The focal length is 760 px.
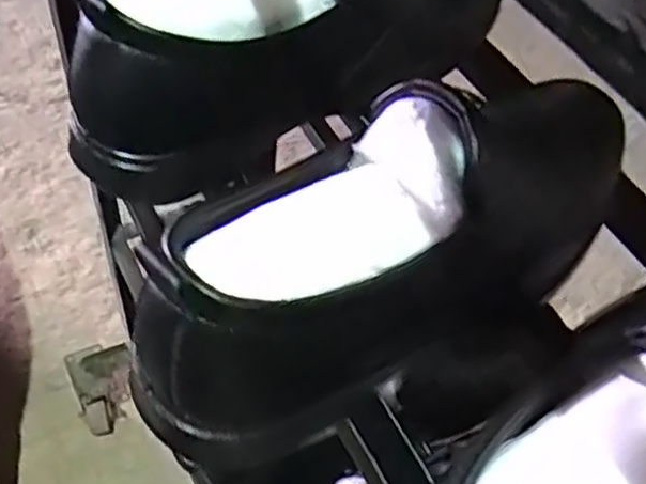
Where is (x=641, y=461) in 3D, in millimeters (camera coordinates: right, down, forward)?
(98, 68, 238)

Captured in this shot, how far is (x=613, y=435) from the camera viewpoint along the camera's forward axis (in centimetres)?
24.4

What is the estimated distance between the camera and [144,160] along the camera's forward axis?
382mm

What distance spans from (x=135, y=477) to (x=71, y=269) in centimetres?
45.3

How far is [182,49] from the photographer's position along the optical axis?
13.99 inches

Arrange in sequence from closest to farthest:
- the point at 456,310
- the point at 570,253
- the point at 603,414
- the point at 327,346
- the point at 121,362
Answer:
the point at 603,414 → the point at 327,346 → the point at 456,310 → the point at 570,253 → the point at 121,362

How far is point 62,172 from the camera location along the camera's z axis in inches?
62.96

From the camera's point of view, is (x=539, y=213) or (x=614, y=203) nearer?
(x=539, y=213)

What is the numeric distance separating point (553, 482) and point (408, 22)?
0.276 m

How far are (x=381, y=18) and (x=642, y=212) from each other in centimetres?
17.5

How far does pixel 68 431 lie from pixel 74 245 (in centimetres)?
39.2

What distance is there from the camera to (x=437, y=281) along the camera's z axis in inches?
12.02

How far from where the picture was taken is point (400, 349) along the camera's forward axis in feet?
1.040

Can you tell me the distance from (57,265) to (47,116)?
41.5 centimetres

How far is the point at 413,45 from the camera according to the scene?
0.446m

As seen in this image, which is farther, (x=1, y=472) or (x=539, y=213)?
(x=1, y=472)

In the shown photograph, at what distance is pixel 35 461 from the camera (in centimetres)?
120.7

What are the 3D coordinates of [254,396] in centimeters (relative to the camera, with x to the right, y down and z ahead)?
(-2.6, 5.9, 28.5)

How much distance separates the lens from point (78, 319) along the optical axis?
4.512ft

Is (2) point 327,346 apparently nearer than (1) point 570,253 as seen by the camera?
Yes

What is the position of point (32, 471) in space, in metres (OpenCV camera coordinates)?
(-0.469, 0.372, 1.199)

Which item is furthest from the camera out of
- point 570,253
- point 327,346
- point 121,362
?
point 121,362

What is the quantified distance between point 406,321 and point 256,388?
6.8 centimetres
